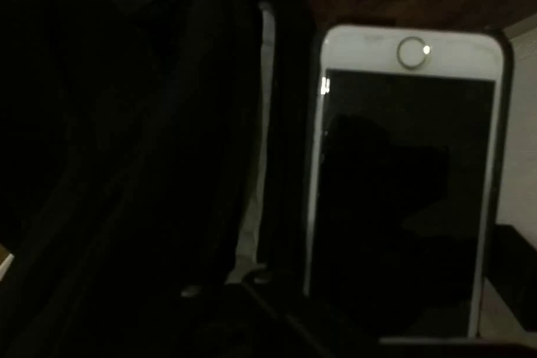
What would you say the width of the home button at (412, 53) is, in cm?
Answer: 1.1 cm
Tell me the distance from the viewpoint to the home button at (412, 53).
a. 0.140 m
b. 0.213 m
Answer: a.
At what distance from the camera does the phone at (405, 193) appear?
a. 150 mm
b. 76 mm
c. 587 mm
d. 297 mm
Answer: a.
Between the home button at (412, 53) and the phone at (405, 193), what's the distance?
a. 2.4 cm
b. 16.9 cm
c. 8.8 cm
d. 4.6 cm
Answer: d.
